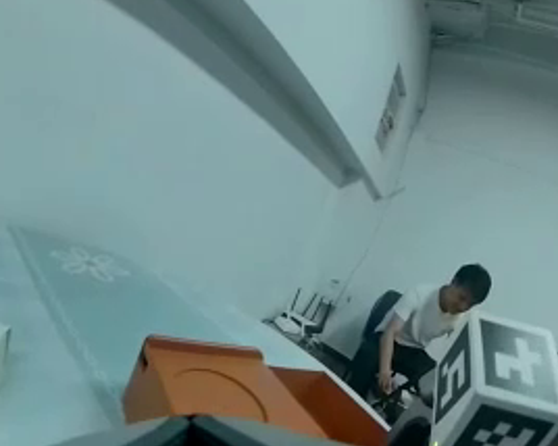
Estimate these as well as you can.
What depth would a depth sensor at the camera report for point (440, 103)? Answer in meters.
Answer: 2.70 m
Given point (334, 51) and point (325, 182), return the one farther from the camera.
Answer: Point (325, 182)
Point (325, 271) is how far from the camera? Answer in meters.
Answer: 2.40 m
Distance of point (394, 71) from the lens? Answer in meters.
Answer: 2.02 m
how far between point (348, 23) and point (325, 271)
Answer in meters.
Answer: 1.62 m
Along the viewing direction, how far away is point (348, 23)? Answer in meters.
Answer: 1.31 m
